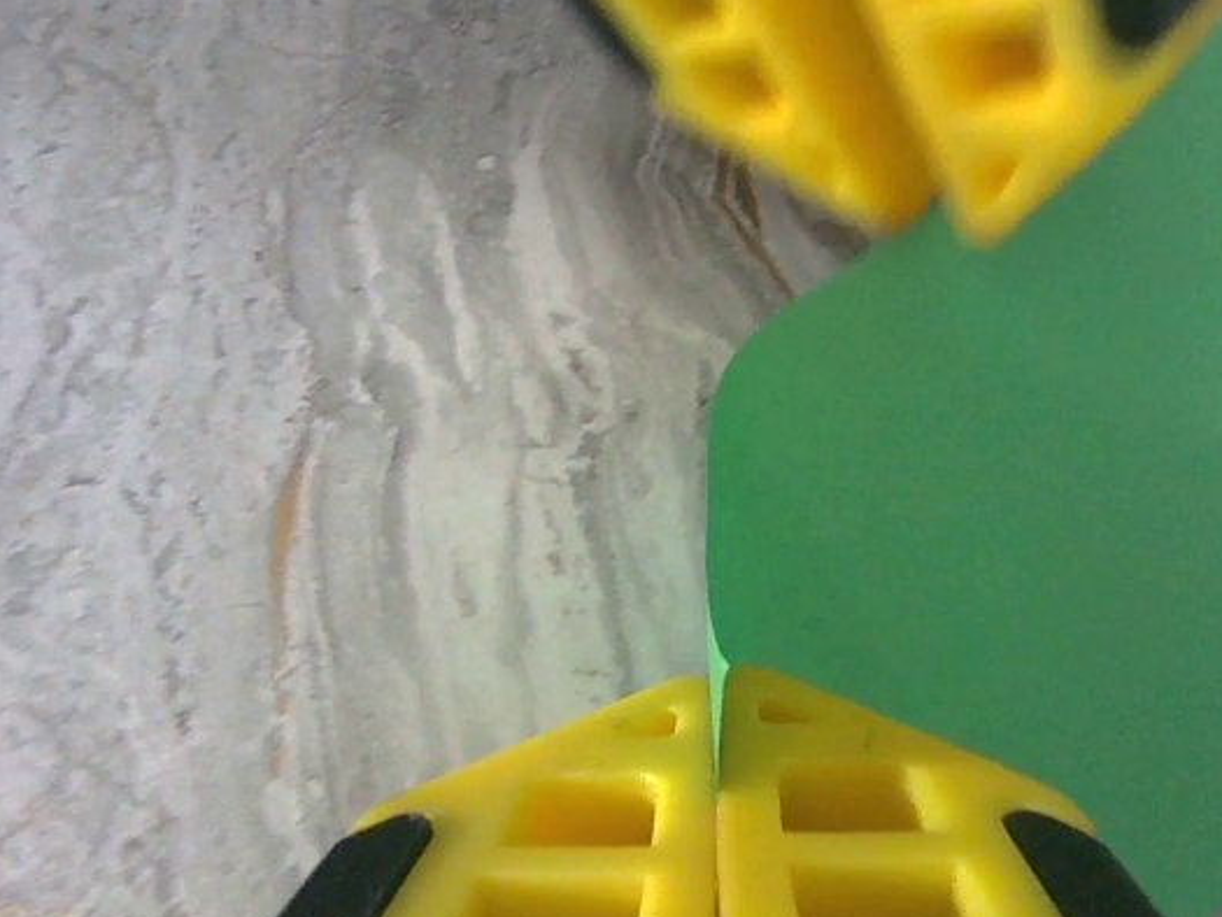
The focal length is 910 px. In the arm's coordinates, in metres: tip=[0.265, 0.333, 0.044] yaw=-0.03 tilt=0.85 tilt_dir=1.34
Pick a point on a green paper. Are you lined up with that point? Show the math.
Green paper: at (1085, 499)
Spot straight below the gripper: (677, 723)
Error right in the picture ≈ 0.059 m
Error up in the picture ≈ 0.029 m
Picture right, in the arm's axes = (cos(yaw), sin(yaw)) = (cos(-0.03), sin(-0.03)) = (1.000, -0.030)
Picture up, in the arm's axes = (-sin(yaw), cos(yaw)) = (0.030, 1.000)
Move = error right × picture right + error up × picture up = 0.059 × (1.000, -0.030) + 0.029 × (0.030, 1.000) = (0.060, 0.027) m
Goal = tip + move = (0.265, 0.333) + (0.060, 0.027) = (0.325, 0.360) m
Length of the move = √(0.060² + 0.027²) = 0.066 m
Lined up (within 0.02 m)? 0.066 ≥ 0.02, so no
